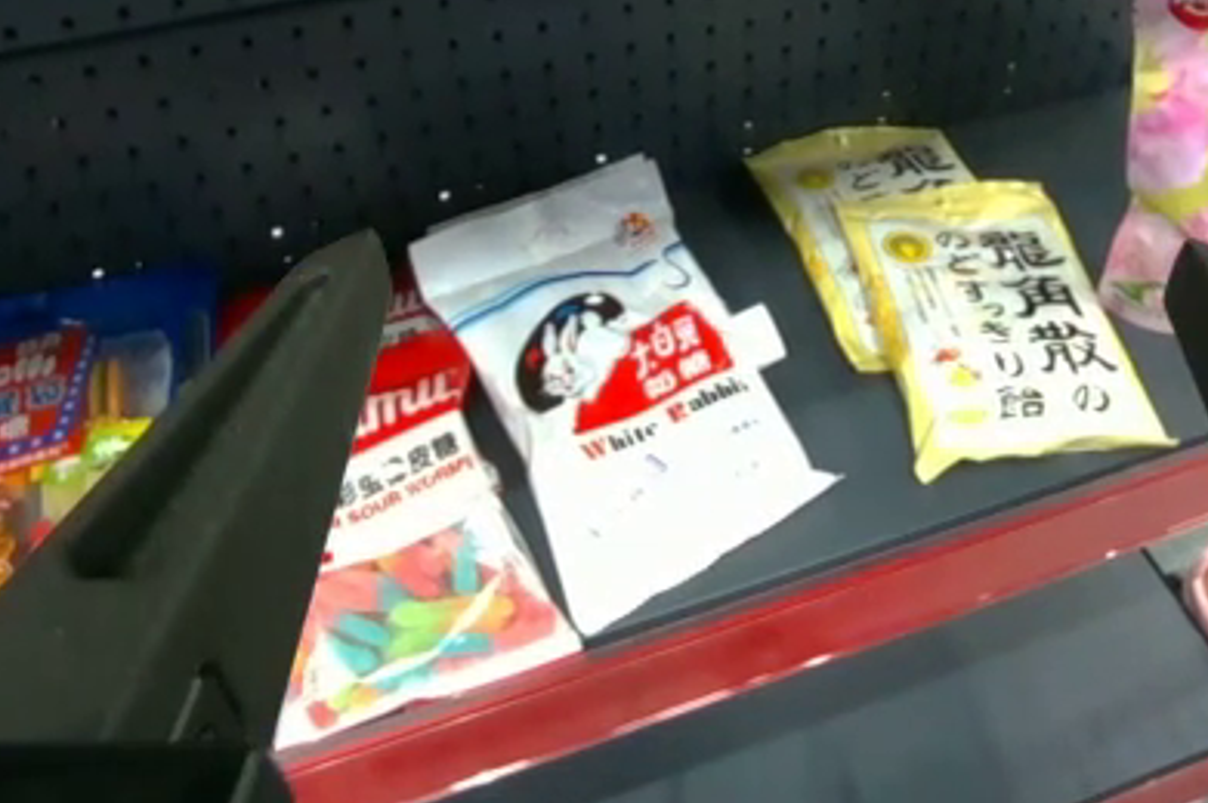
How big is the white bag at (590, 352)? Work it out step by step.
Physical size ≈ 20.5 cm
Endpoints: (507, 208), (709, 559)
Size in pixels = sqrt((709 - 507)^2 + (559 - 208)^2) = 405 px
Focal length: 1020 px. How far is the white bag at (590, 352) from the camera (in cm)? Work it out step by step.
Distance from the camera = focal length * physical size / size in pixels = 1020 * 20.5 / 405 = 51.6 cm
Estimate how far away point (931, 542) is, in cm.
47.1
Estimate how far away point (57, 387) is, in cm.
48.3
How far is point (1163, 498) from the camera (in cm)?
50.2
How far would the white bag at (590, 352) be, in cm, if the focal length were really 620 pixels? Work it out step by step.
Distance from the camera = focal length * physical size / size in pixels = 620 * 20.5 / 405 = 31.4 cm
